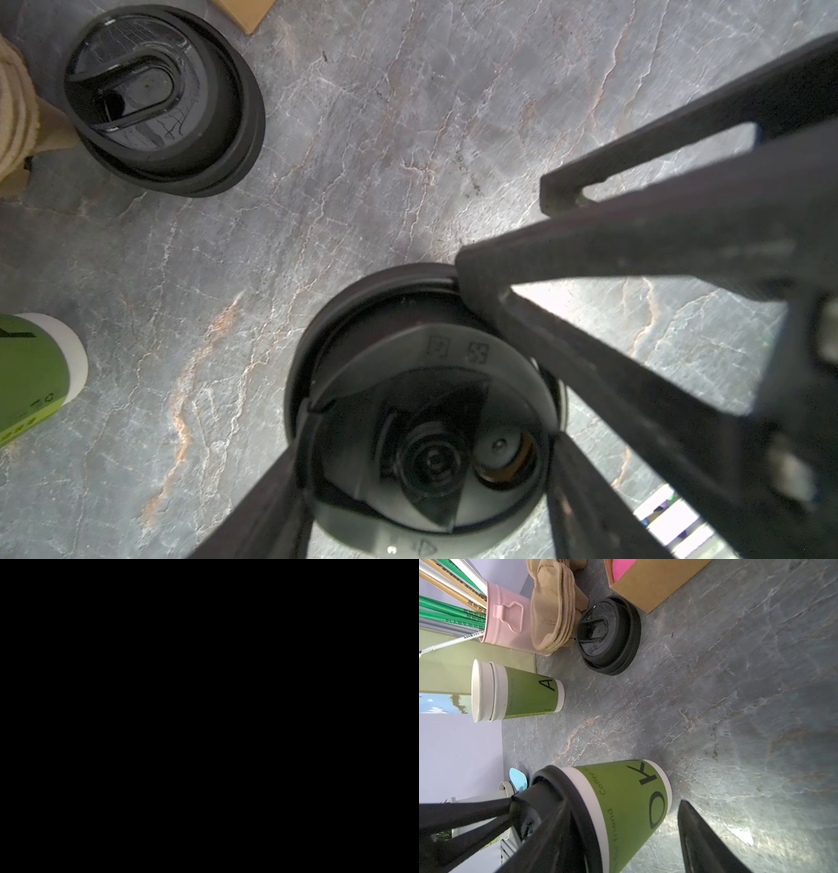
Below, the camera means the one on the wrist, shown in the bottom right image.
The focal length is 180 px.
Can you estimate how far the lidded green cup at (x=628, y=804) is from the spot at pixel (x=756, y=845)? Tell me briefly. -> Roughly 0.102 metres.
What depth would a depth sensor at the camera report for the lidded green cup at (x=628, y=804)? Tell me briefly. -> It's roughly 0.127 metres from the lens.
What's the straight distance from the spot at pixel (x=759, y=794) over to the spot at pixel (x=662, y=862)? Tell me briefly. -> It's about 0.124 metres.
